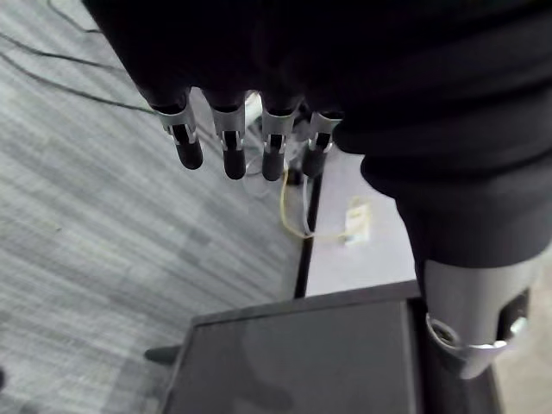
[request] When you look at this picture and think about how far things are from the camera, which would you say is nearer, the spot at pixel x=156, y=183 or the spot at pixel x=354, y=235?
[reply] The spot at pixel x=156, y=183, by the look of it.
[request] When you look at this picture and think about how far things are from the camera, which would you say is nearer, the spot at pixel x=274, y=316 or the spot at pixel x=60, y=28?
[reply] The spot at pixel x=274, y=316, by the look of it.
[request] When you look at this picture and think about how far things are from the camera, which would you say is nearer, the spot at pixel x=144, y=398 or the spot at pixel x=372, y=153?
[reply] The spot at pixel x=372, y=153, by the look of it.
